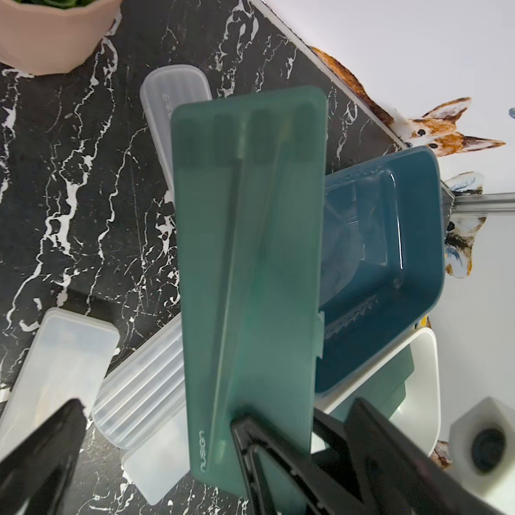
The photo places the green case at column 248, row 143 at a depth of 0.112 m.
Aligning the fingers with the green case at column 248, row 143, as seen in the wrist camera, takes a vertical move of 0.072 m up.
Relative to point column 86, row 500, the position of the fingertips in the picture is higher.
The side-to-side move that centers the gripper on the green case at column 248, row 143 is 0.012 m right.
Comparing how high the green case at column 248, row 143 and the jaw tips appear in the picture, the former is higher.
